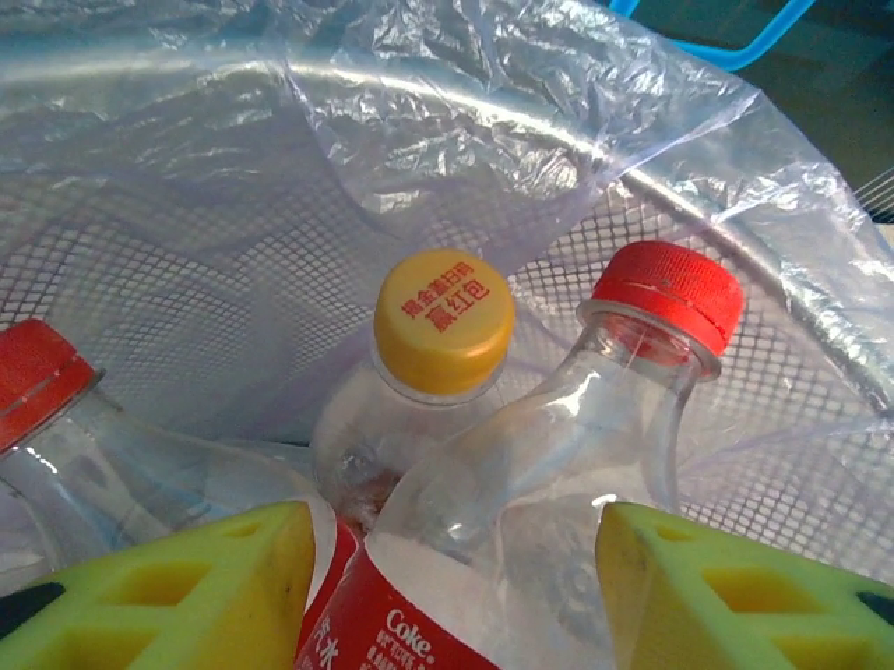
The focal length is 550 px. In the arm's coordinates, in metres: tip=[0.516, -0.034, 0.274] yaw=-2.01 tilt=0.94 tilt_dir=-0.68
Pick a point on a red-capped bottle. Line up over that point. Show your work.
Red-capped bottle: at (545, 447)
Spot straight below the gripper: (439, 537)
Error right in the picture: about 0.021 m
Error up in the picture: about 0.017 m
Picture right, in the arm's axes = (cos(yaw), sin(yaw)) = (cos(-2.01), sin(-2.01)) = (-0.425, -0.905)
Picture up, in the arm's axes = (-sin(yaw), cos(yaw)) = (0.905, -0.425)
Move = error right * picture right + error up * picture up = 0.021 * (-0.425, -0.905) + 0.017 * (0.905, -0.425) = (0.006, -0.026) m
Goal = tip + move = (0.516, -0.034) + (0.006, -0.026) = (0.522, -0.060) m
Distance to move = sqrt(0.006^2 + (-0.026)^2) = 0.027 m
Lined up already (within 0.02 m)? 0.027 >= 0.02, so no
